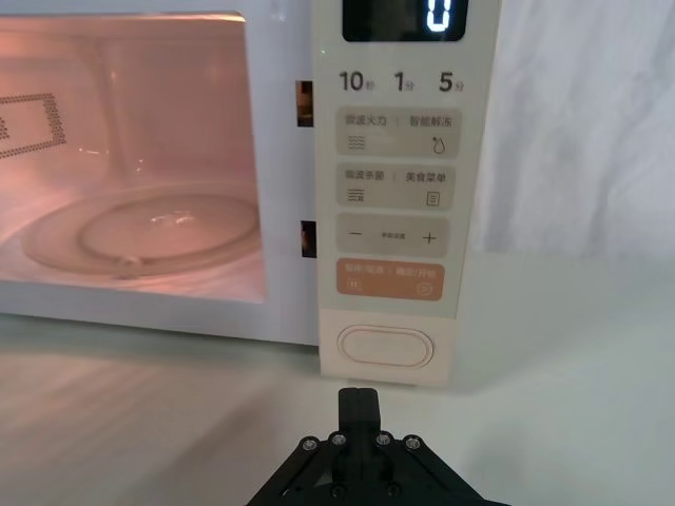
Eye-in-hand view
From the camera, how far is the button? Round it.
The button sits about 25 centimeters away.
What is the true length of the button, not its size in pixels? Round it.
Around 6 centimeters, longest side.
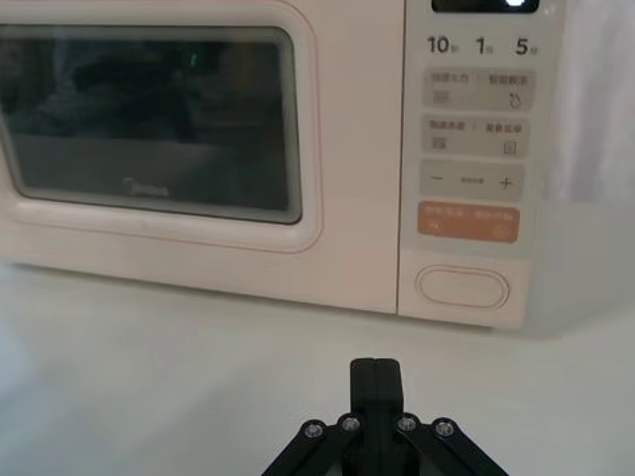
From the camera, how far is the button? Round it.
The button sits about 33 centimeters away.
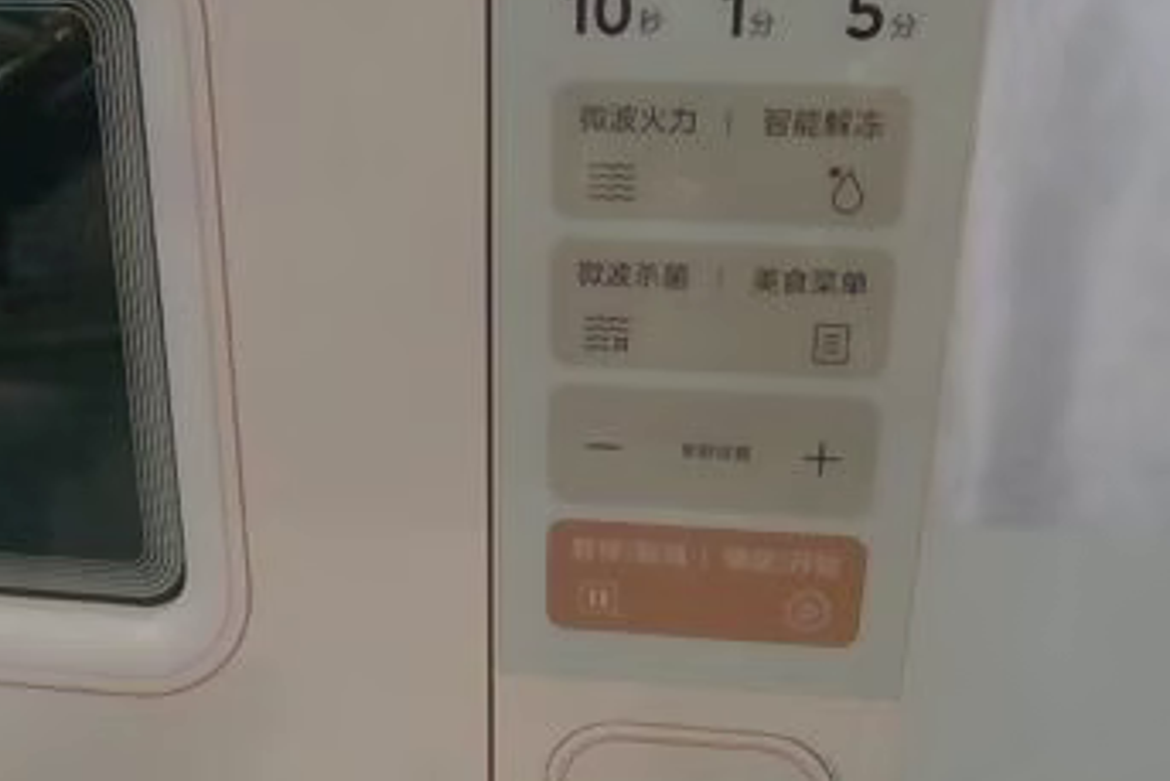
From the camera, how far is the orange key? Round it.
The orange key sits about 25 centimeters away.
